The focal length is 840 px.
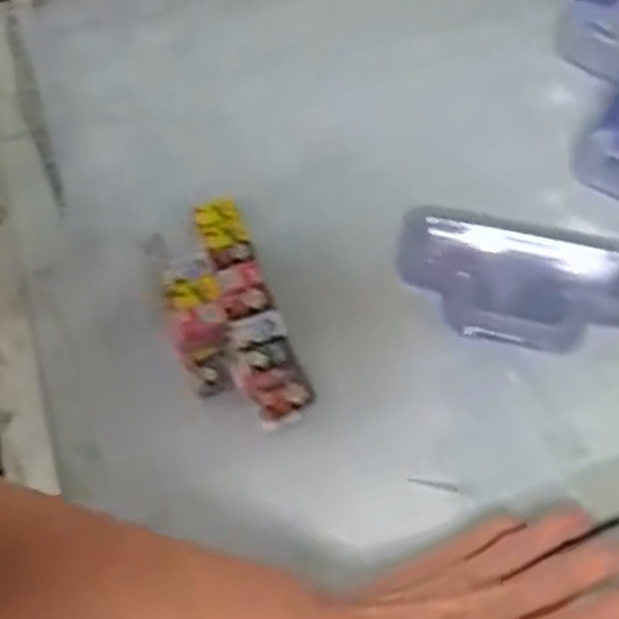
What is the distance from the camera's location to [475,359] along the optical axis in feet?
1.557

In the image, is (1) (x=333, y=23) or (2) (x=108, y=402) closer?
(2) (x=108, y=402)

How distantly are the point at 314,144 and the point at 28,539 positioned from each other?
0.339m

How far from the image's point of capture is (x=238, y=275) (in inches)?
18.50

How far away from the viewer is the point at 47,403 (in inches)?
18.83

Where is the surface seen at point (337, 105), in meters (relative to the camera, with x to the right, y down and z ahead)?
(0.020, -0.147, 0.587)

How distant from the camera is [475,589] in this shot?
1.221ft

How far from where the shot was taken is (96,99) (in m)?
0.617

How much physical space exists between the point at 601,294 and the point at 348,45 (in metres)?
0.267

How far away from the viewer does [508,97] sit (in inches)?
23.49

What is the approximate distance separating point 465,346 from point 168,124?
0.887 feet

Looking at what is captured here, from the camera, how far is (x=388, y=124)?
0.577m

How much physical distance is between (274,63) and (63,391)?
28.0 centimetres

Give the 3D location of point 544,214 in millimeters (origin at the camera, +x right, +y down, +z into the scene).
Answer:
(150, -62, 530)

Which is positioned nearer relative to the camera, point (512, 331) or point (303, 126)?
point (512, 331)

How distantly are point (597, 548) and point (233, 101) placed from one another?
0.378m

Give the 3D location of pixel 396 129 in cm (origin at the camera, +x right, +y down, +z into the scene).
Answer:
(6.1, -12.6, 57.3)

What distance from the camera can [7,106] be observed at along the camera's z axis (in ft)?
1.936

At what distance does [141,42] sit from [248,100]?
0.399 ft

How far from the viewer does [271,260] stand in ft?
1.741
